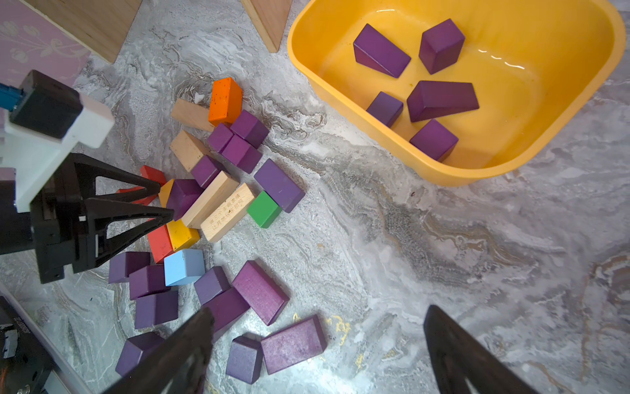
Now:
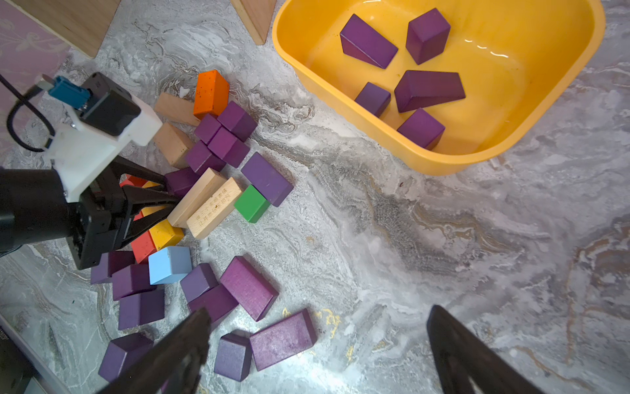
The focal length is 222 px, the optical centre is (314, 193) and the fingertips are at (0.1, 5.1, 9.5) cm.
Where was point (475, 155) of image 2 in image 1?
[489, 170]
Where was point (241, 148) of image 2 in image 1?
[254, 154]
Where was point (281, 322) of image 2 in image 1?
[291, 327]
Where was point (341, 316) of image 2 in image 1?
[351, 323]
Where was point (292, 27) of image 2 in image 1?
[306, 36]
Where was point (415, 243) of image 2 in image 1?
[426, 253]
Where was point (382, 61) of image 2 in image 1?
[394, 70]
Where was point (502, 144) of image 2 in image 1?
[518, 159]
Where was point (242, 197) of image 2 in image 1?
[254, 202]
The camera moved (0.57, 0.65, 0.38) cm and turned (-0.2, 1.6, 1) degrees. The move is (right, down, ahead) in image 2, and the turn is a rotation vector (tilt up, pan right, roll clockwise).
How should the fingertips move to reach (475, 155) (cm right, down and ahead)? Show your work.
Same point in image 1: (489, 170)
Lens distortion: small, but non-square pixels can throw off triangulation
Estimated depth ~ 14.8 cm
Right of the camera ~ 10.7 cm
Down from the camera ~ -2.3 cm
Offset = (right, down, depth) - fingertips = (10.7, -2.3, 14.8) - (0.1, 5.1, 9.5) = (10.6, -7.4, 5.3) cm
Between the fingers? no
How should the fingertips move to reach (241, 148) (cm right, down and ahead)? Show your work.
Same point in image 1: (254, 154)
Lens distortion: small
With the camera's turn undone = (254, 154) rotated by (0.2, -1.6, -1) degrees = (247, 154)
Disparity in x = 247 - 241 = 6 px, too small to triangulate
Estimated depth ~ 27.0 cm
Right of the camera ~ -9.0 cm
Down from the camera ~ -5.1 cm
Offset = (right, down, depth) - fingertips = (-9.0, -5.1, 27.0) - (0.1, 5.1, 9.5) = (-9.1, -10.2, 17.5) cm
Between the fingers? no
